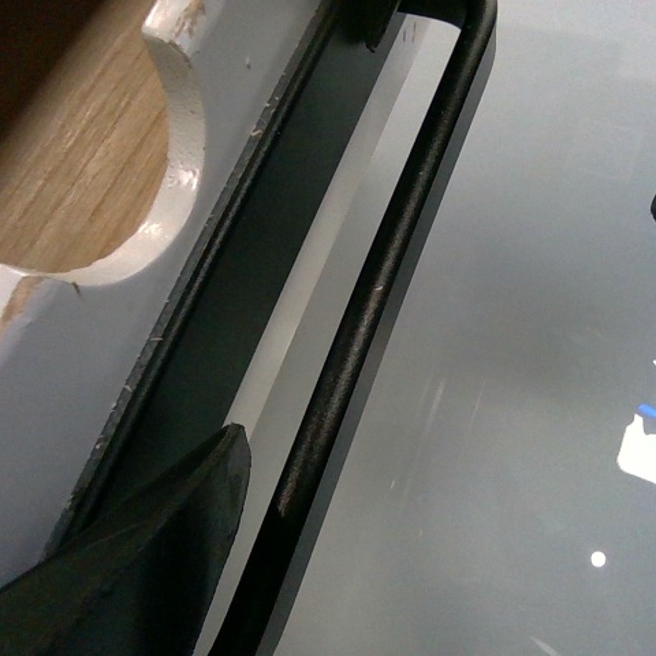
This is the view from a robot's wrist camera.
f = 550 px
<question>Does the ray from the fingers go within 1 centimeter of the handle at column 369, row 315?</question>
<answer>No</answer>
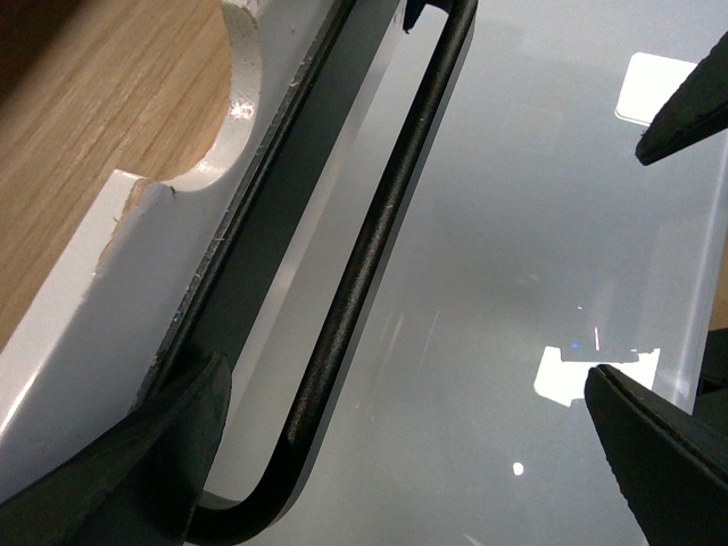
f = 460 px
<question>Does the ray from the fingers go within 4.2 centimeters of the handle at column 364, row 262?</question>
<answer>Yes</answer>
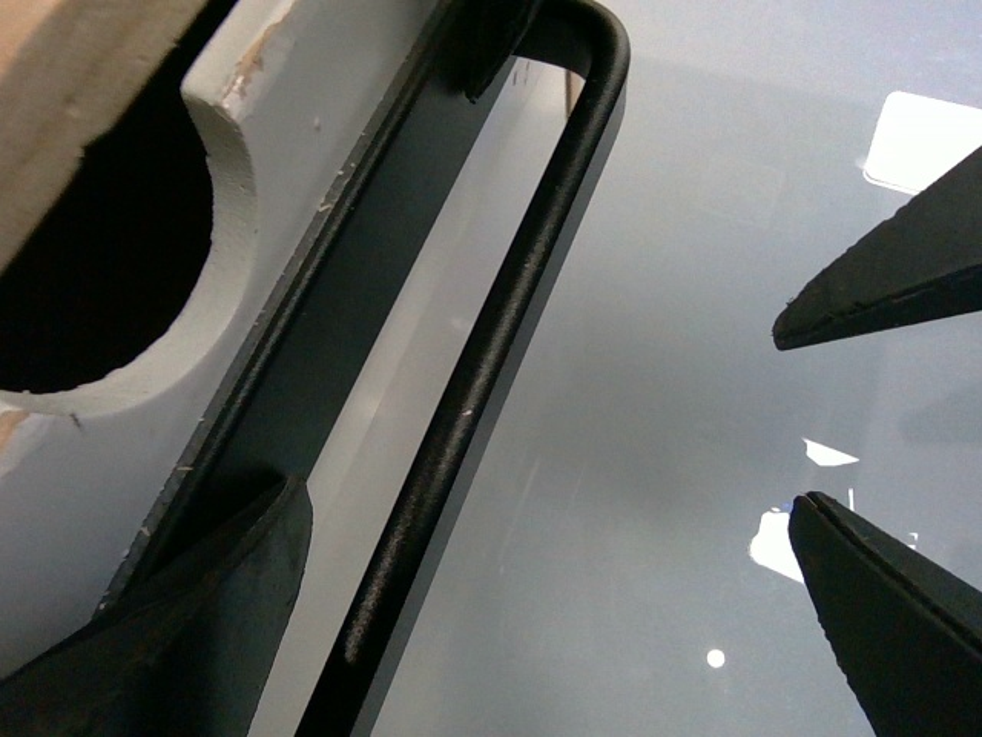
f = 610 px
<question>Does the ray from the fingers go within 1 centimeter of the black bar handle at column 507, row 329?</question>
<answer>No</answer>
